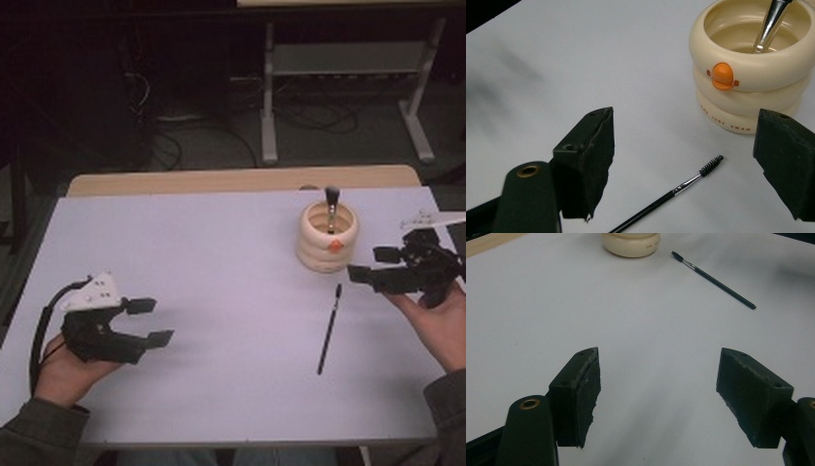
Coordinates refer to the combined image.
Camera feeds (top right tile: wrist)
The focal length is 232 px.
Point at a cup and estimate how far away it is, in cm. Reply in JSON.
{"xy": [755, 59], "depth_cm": 15.6}
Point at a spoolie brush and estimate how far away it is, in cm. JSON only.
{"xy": [671, 193], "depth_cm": 21.0}
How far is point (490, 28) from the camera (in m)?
0.49
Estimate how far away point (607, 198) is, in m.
0.22
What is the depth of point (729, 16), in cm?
21.7
